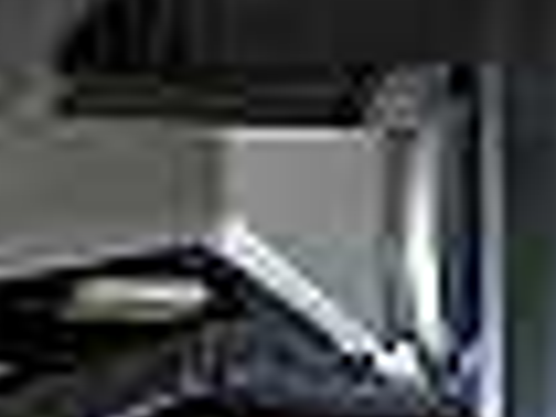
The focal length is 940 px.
- How far is the point at <272, 229> to the point at <454, 187>? Report lengths in m.
= 0.102
- How far apart are the point at <261, 294> and the point at <304, 176> in real space, point to point? Report lengths in m.
= 0.037
- How far away from the viewer does the point at <261, 294> sit? Report lengths in m.
= 0.277
- Need depth of the point at <304, 176> from the camera. Report lengths in m.
= 0.273
- the point at <326, 26> further from lens than the point at <454, 187>
= Yes
